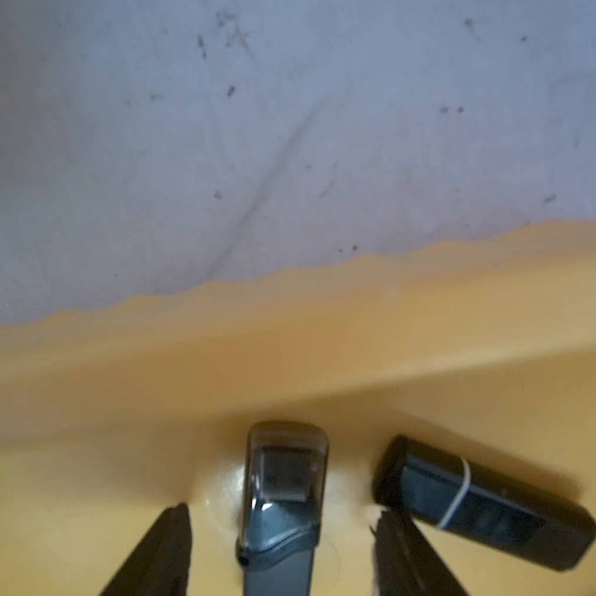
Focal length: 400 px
I'm about to grab the black flash drive at (486, 509). How wide is it, in centimetres?
1.7 cm
Could you tell me how long the black flash drive at (486, 509) is in the real world?
[A] 5.6 cm
[B] 9.0 cm
A
Where along the depth axis is the grey usb flash drive at (277, 545), counting from the camera?
[A] 4.4 cm
[B] 3.0 cm
[C] 6.5 cm
[D] 9.8 cm
D
The black flash drive at (486, 509) — depth?
[A] 17.8 cm
[B] 9.4 cm
B
